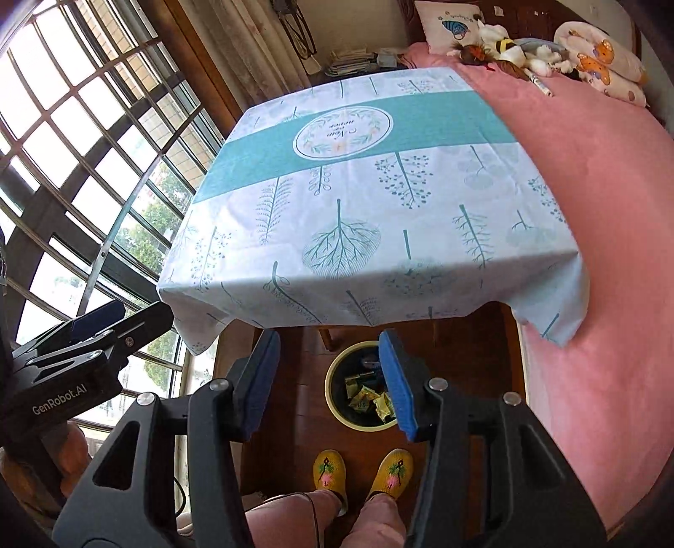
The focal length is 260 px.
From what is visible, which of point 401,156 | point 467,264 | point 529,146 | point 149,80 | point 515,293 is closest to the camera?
point 467,264

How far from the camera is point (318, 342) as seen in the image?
3.299 feet

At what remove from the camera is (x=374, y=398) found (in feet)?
2.201

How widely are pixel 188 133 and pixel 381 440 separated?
1380 millimetres

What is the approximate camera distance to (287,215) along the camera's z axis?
1.314 feet

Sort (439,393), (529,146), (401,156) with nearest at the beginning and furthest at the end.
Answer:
(439,393), (401,156), (529,146)

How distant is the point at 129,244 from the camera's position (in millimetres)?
605

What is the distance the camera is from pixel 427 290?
32.6 cm

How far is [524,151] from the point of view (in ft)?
1.100

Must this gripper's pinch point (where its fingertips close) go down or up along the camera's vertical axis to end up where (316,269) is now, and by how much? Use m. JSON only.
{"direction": "up", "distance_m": 0.031}

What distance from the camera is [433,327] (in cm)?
89.3

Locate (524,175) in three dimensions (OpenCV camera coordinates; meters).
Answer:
(0.304, -0.141, 0.311)

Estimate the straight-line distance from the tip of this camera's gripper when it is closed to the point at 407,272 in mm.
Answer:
191

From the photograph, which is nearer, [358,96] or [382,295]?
[382,295]

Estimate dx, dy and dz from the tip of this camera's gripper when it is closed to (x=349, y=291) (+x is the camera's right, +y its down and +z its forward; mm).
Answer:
(21, -2, 210)

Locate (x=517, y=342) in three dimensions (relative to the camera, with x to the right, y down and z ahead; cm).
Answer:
(53.6, 22.5, 59.3)

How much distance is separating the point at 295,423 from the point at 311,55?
70.63 inches

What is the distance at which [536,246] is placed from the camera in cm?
25.5

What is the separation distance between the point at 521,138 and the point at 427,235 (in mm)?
584

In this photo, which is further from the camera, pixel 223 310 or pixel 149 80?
pixel 149 80

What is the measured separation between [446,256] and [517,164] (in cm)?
23.2

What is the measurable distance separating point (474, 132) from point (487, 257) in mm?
279

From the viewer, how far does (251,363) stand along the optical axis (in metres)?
0.094

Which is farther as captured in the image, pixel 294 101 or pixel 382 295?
pixel 294 101

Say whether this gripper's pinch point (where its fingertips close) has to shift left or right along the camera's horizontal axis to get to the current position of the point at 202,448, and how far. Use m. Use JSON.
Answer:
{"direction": "left", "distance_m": 0.035}

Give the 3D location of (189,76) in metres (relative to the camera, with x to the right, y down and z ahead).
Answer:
(-0.612, -0.808, 0.769)

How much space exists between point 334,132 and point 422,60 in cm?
108.2
